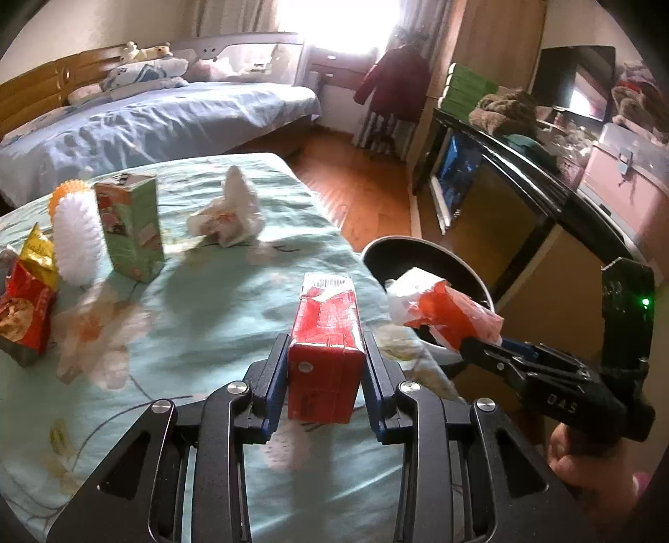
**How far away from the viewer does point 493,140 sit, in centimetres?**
The camera is 46.8 centimetres from point 493,140.

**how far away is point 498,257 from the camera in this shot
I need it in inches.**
I'd say 16.3 inches.

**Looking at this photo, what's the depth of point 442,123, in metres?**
Roughly 1.028 metres.

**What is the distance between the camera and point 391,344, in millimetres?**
It's 191 millimetres away.

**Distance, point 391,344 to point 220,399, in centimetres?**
Best guess: 15.0 centimetres.

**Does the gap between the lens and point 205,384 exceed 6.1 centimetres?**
yes

